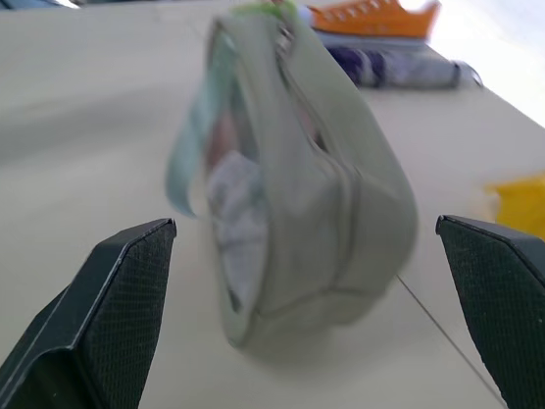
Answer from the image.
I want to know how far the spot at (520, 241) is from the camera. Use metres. 0.076
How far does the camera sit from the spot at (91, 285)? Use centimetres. 6.5
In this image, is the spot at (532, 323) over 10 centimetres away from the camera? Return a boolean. False
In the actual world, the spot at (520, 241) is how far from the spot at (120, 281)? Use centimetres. 7.7
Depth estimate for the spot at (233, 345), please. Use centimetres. 27.4
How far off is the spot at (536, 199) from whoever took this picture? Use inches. 14.0
